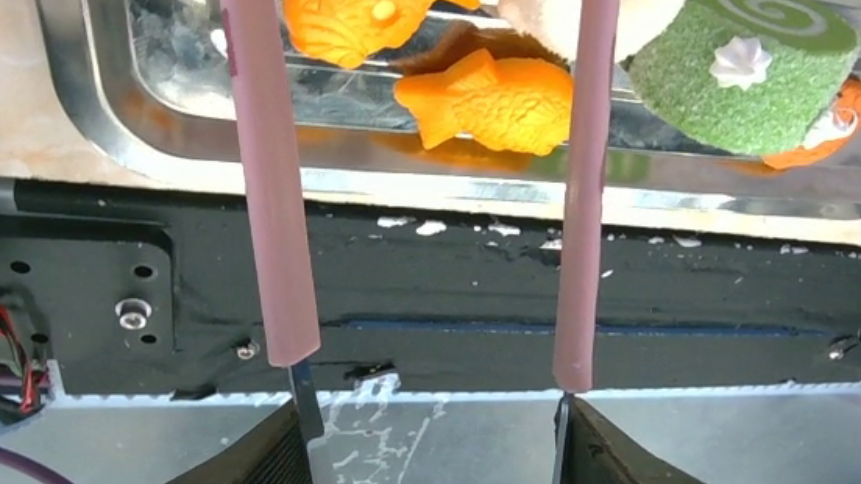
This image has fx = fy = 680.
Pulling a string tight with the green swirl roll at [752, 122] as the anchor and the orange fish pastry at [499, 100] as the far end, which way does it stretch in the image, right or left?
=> Left
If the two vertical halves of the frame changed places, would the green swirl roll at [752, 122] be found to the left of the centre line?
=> Yes
